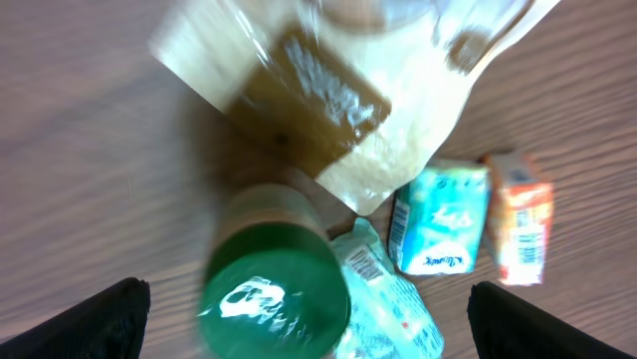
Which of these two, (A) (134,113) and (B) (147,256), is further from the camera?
(B) (147,256)

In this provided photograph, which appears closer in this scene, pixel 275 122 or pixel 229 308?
pixel 229 308

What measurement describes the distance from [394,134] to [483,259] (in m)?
0.146

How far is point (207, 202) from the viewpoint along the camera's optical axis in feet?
0.670

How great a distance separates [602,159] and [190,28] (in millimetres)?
305

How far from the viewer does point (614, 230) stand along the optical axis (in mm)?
272

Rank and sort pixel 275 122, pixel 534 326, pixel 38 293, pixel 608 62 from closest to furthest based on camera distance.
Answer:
pixel 534 326 → pixel 275 122 → pixel 38 293 → pixel 608 62

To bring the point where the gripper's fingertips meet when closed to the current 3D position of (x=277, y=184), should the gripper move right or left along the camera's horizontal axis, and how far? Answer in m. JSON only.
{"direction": "left", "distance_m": 0.025}

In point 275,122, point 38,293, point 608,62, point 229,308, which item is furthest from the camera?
point 608,62

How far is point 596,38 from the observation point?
0.217 m

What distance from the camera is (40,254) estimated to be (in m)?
0.195

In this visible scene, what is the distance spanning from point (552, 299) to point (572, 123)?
6.18 inches

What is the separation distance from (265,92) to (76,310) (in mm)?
129

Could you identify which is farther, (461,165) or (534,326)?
(461,165)

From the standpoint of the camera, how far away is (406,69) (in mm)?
170

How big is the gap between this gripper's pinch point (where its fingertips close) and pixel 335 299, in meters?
0.049

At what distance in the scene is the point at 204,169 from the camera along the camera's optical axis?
0.648 ft

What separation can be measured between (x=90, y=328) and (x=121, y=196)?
5.69 inches

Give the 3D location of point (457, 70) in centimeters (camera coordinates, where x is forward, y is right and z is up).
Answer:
(17.9, 7.9, 6.0)

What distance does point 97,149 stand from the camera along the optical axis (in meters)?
0.184

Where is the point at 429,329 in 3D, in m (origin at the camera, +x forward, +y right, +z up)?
(0.223, 0.079, -0.105)

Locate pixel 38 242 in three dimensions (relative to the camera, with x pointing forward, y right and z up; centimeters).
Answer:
(19.3, -16.8, -3.9)

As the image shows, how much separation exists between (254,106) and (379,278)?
13.3cm

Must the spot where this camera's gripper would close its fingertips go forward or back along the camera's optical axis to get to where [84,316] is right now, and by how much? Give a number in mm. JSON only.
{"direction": "back", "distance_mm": 27}

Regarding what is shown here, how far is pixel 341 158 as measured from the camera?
0.190m

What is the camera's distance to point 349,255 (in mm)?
210

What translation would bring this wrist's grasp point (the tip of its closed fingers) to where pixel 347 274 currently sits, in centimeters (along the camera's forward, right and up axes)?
(11.2, 2.1, -2.7)
